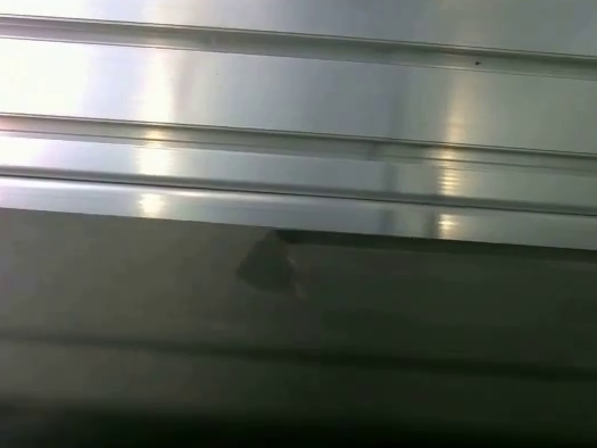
**Question:** how about point [123, 133], is it farther than 0.4 meters from the camera
Yes or no?
**Answer:** no

**Question:** Please tell me the depth of point [256, 124] as seen from the camera. Roughly is fine.
**Answer:** roughly 0.19 meters

**Question:** From where this photo was taken, how far away is point [100, 66]? Roughly is fine.
**Answer:** roughly 0.18 meters

**Question:** Give me the depth of point [152, 76]. Roughly is fine.
**Answer:** roughly 0.19 meters

**Question:** What is the distance between point [139, 149] and point [152, 76], measured point to point? Roughly is fine.
**Answer:** roughly 0.03 meters

**Question:** Depth of point [10, 124] from the viewer? Roughly is fine.
**Answer:** roughly 0.19 meters

